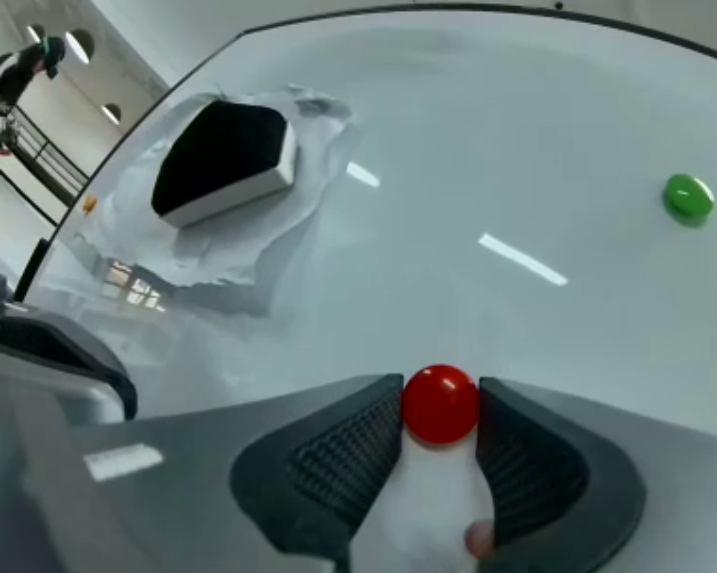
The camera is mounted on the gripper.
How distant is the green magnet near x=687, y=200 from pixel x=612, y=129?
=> 7.1cm
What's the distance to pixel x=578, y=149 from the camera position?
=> 12.1cm
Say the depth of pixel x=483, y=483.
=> 9.3cm
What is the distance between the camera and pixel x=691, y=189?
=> 7.8cm
